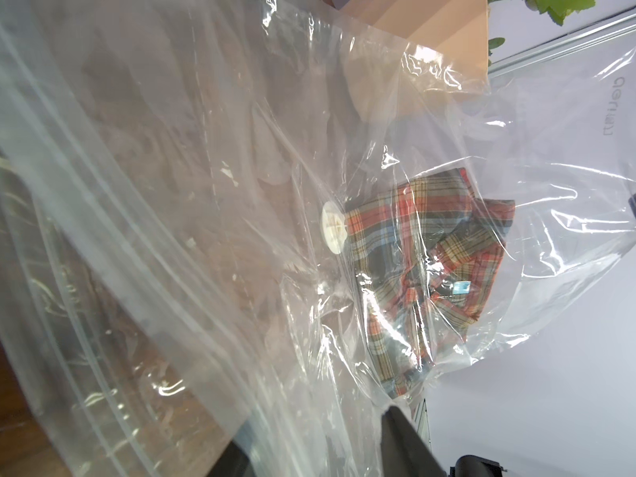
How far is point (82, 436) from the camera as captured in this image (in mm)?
92

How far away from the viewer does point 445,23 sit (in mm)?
296

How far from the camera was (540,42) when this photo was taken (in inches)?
23.86

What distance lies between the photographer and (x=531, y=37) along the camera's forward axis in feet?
1.948

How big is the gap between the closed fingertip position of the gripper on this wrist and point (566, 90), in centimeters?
85.8

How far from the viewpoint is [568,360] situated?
0.554m

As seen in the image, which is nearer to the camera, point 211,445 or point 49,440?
point 49,440

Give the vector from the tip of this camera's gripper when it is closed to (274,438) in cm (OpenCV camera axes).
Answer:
(-2.8, 6.2, 6.8)

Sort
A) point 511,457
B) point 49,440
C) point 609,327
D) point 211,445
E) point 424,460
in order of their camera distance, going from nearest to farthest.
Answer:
point 424,460, point 49,440, point 211,445, point 609,327, point 511,457

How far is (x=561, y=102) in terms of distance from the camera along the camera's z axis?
2.018ft

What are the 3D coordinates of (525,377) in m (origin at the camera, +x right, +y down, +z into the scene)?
(0.472, 0.296, 0.590)

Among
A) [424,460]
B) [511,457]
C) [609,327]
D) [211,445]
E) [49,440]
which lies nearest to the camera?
[424,460]

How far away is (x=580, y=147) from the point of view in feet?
1.937

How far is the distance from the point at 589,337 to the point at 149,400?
2.546 feet

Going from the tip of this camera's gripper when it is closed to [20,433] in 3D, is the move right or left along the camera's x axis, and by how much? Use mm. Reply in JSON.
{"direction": "left", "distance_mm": 92}

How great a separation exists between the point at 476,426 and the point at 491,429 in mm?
33

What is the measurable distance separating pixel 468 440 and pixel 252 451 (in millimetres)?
816

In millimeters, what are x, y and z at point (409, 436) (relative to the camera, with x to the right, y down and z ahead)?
(25, 51, 72)

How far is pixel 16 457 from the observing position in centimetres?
7.9

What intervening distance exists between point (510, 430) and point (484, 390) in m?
0.097

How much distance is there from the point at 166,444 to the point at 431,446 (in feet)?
2.649

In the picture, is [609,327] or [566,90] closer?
[609,327]

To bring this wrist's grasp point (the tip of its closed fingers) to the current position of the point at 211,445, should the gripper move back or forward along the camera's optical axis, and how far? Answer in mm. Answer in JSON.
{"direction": "forward", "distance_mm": 40}

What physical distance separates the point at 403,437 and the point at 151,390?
0.334 feet

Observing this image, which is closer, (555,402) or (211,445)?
(211,445)

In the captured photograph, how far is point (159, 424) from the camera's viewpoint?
11.3cm

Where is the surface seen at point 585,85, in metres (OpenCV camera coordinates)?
(0.603, -0.323, 0.598)
